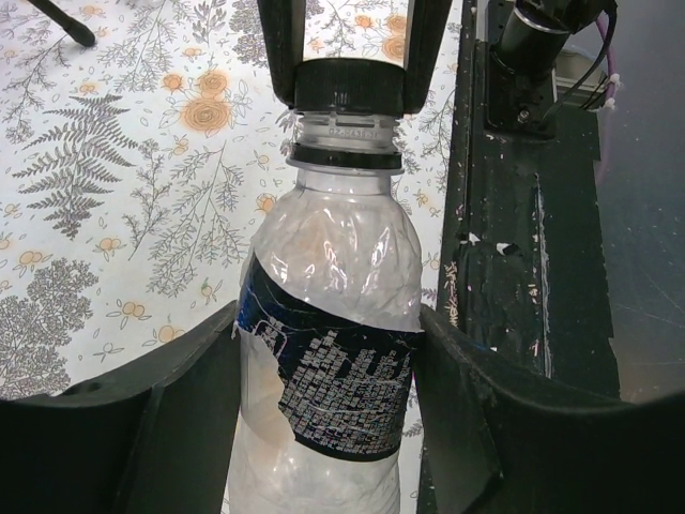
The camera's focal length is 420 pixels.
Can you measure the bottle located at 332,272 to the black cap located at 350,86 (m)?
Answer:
0.043 m
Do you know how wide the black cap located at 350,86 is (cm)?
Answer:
1.2 cm
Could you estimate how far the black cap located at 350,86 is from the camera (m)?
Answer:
0.097 m
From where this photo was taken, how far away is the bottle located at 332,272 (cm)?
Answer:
10.1 cm
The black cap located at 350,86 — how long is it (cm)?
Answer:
2.6 cm
